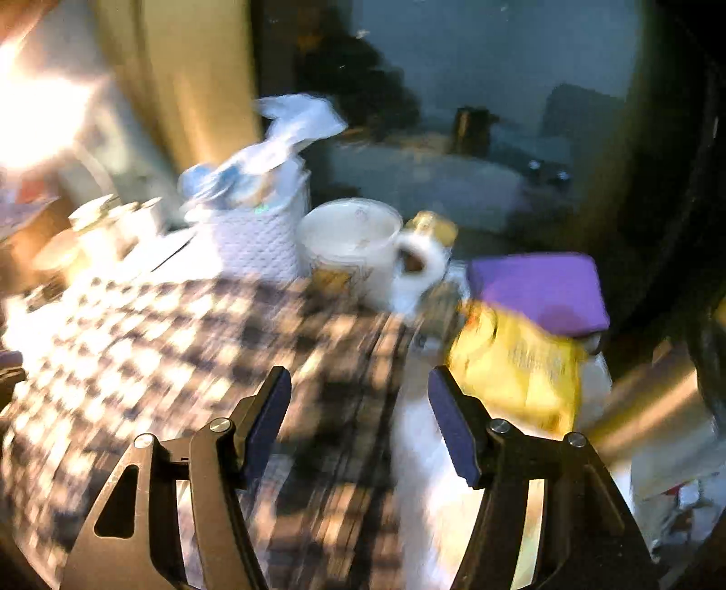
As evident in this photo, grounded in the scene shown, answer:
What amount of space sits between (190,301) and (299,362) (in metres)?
0.158

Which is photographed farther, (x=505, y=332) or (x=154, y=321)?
(x=154, y=321)

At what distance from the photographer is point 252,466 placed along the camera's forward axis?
6.2 centimetres

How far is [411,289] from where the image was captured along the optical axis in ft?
0.996

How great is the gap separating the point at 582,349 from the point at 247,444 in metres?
0.317

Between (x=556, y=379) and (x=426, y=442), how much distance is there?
114mm

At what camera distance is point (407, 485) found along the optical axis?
0.169 meters

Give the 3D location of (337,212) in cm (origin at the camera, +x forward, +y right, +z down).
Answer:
(30.5, -2.5, -9.2)

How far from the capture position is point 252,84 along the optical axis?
221 mm

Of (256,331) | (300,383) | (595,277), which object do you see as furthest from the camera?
(595,277)

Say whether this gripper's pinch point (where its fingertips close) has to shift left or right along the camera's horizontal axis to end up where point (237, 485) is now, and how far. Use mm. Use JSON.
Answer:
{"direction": "left", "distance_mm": 33}

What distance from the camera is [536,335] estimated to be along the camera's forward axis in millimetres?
186

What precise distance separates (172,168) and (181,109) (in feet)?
0.298

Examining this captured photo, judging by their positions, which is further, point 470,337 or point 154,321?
point 154,321

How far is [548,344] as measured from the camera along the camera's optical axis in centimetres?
18.1

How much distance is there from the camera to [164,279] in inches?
12.06

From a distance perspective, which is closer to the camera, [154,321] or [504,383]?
[504,383]

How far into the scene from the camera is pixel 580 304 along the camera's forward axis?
10.40 inches

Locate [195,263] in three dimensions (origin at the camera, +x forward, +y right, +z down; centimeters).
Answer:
(32.9, -22.3, -4.0)

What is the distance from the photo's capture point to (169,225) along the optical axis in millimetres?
364

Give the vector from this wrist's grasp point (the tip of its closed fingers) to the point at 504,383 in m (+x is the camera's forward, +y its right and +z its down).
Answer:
(0.045, 0.104, 0.029)

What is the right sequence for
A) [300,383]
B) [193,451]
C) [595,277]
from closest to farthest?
[193,451], [300,383], [595,277]

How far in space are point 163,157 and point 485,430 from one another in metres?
0.419

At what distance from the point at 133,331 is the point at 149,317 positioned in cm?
2.8

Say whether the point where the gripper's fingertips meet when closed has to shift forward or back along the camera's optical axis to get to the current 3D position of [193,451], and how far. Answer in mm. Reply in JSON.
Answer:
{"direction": "back", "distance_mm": 74}

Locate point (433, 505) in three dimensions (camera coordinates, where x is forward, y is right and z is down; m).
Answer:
(0.157, 0.055, 0.158)

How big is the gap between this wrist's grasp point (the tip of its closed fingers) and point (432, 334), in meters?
0.124
